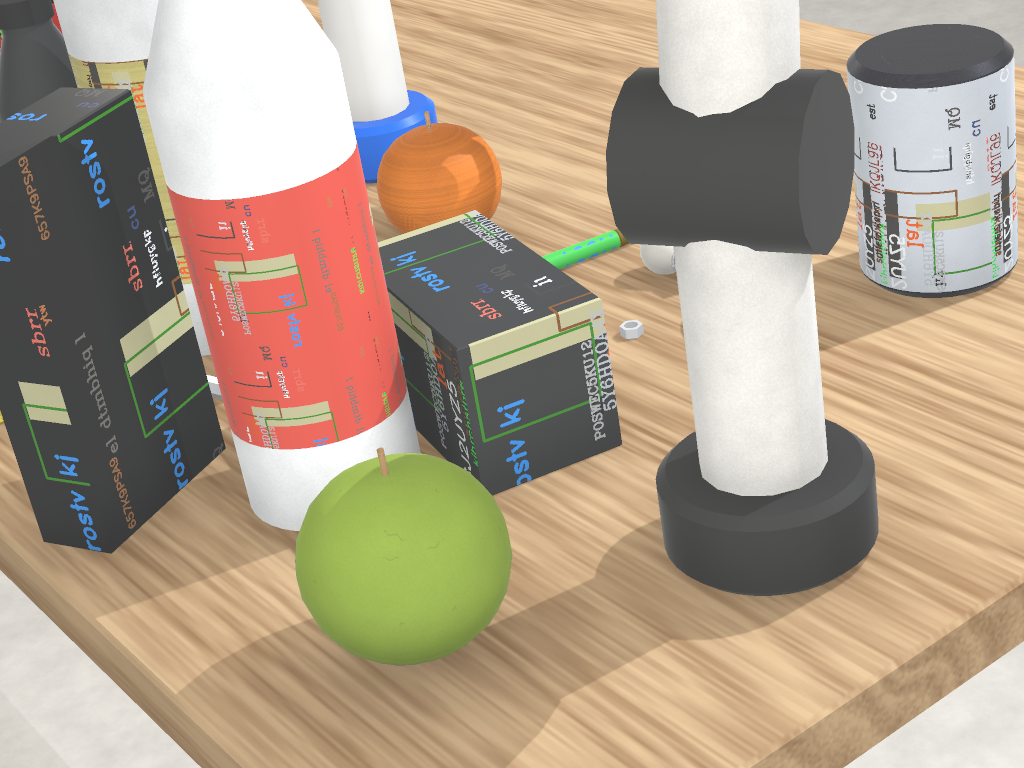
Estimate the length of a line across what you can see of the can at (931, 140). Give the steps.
True size ≈ 12.7 cm
Edge pixels: (929, 24), (935, 297)
Size in pixels = √((935 - 929)² + (297 - 24)²) = 273 px
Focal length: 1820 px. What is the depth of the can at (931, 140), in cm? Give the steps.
Distance = focal length × true size / size in pixels = 1820 × 12.7 / 273 = 84.7 cm
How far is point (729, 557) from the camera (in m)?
0.657
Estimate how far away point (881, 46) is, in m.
0.834
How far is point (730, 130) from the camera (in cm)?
59.1
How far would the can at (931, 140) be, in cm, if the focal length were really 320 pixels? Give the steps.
Distance = focal length × true size / size in pixels = 320 × 12.7 / 273 = 14.9 cm
